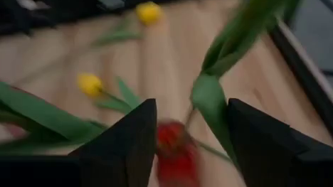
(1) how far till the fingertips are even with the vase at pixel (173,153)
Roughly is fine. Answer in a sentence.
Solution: Only counting the approach direction, the vase at pixel (173,153) is forward of the fingertip plane by 9 cm.
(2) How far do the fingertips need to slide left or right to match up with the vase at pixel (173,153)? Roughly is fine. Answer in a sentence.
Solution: For the fingers to line up with the vase at pixel (173,153), the hand should shift 1 cm left.
